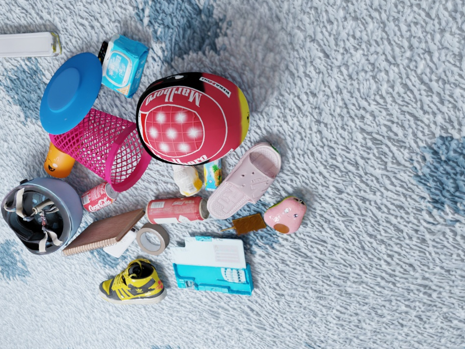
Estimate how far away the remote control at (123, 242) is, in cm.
136.5
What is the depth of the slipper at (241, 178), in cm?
107.7
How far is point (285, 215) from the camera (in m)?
1.063
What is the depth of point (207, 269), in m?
1.243
